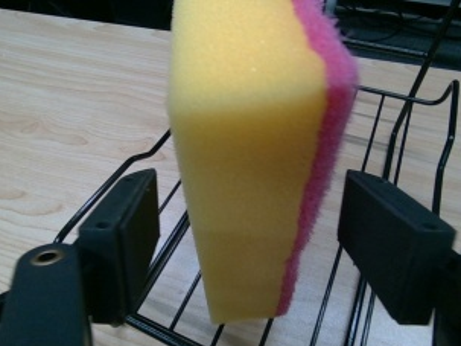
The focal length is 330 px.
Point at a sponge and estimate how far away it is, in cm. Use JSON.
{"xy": [247, 160], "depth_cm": 6.0}
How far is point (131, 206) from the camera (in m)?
0.081
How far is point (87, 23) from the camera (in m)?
0.388
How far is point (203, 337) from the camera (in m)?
0.162
